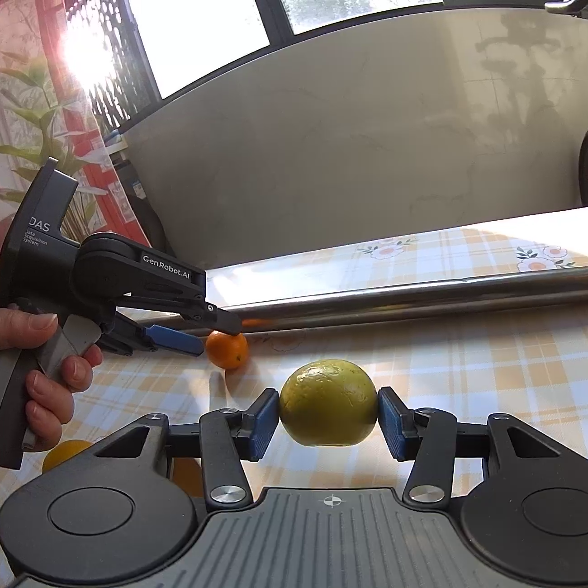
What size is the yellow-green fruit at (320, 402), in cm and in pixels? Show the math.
True size ≈ 3.7 cm
Endpoints: (279, 402), (377, 402)
Size in the image = 377 - 279 = 98 px
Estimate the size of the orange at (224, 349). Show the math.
True size ≈ 3.5 cm
Endpoints: (206, 348), (248, 352)
Size in the image = √((248 - 206)² + (352 - 348)²) = 42 px
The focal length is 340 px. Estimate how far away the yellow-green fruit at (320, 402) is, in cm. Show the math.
Distance = focal length × true size / size in the image = 340 × 3.7 / 98 = 12.8 cm
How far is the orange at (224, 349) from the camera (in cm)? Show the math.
Distance = focal length × true size / size in the image = 340 × 3.5 / 42 = 28.3 cm
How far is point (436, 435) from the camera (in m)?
0.082
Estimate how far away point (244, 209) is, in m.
1.492
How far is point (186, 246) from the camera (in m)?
1.688
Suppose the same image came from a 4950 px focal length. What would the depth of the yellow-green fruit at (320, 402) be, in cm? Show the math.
Distance = focal length × true size / size in the image = 4950 × 3.7 / 98 = 186.9 cm
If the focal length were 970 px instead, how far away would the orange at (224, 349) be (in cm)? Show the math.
Distance = focal length × true size / size in the image = 970 × 3.5 / 42 = 80.8 cm
